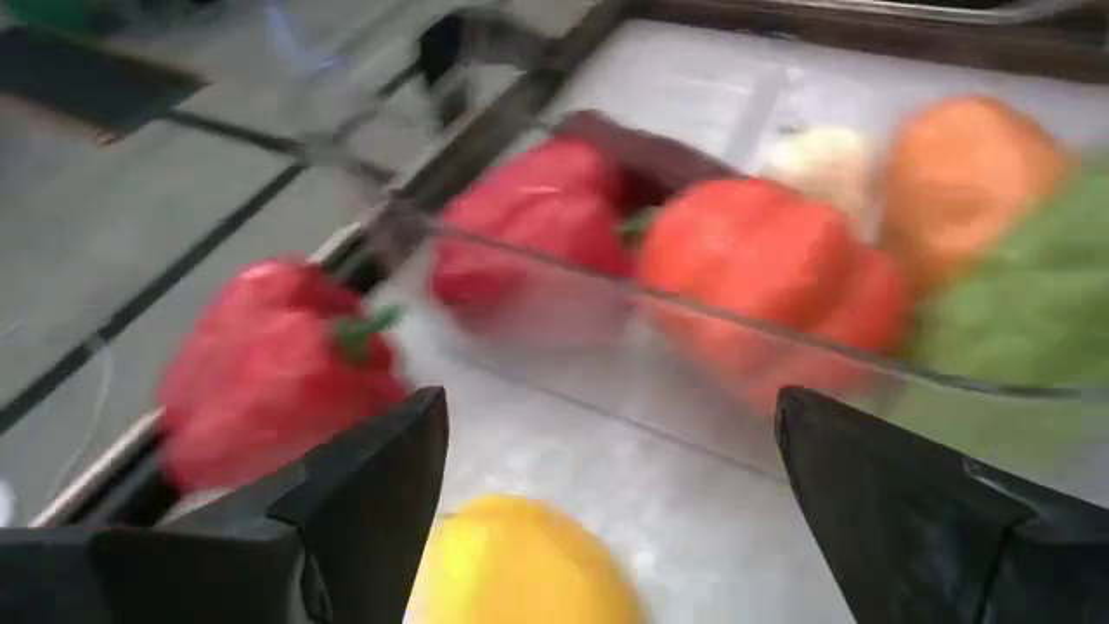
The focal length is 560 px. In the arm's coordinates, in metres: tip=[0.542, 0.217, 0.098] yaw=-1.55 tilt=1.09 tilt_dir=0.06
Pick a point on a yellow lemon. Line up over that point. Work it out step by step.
Yellow lemon: at (517, 559)
Spot straight below the gripper: (618, 570)
Offset right in the image: about -0.025 m
Offset up in the image: about -0.008 m
Image right, in the arm's axes = (cos(yaw), sin(yaw)) = (cos(-1.55), sin(-1.55)) = (0.021, -1.000)
Image up, in the arm's axes = (-sin(yaw), cos(yaw)) = (1.000, 0.021)
Move = offset right * image right + offset up * image up = -0.025 * (0.021, -1.000) + (-0.008) * (1.000, 0.021) = (-0.009, 0.025) m
Target = tip + move = (0.542, 0.217) + (-0.009, 0.025) = (0.533, 0.242) m
Length of the move = sqrt((-0.009)^2 + 0.025^2) = 0.027 m
Already lined up (within 0.02 m)? 0.027 >= 0.02, so no
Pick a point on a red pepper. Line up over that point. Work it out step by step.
Red pepper: at (269, 368)
Spot straight below the gripper: (618, 570)
Offset right in the image: about -0.097 m
Offset up in the image: about 0.039 m
Image right, in the arm's axes = (cos(yaw), sin(yaw)) = (cos(-1.55), sin(-1.55)) = (0.021, -1.000)
Image up, in the arm's axes = (-sin(yaw), cos(yaw)) = (1.000, 0.021)
Move = offset right * image right + offset up * image up = -0.097 * (0.021, -1.000) + 0.039 * (1.000, 0.021) = (0.037, 0.098) m
Target = tip + move = (0.542, 0.217) + (0.037, 0.098) = (0.579, 0.315) m
Length of the move = sqrt(0.037^2 + 0.098^2) = 0.105 m
Already lined up (within 0.02 m)? 0.105 >= 0.02, so no
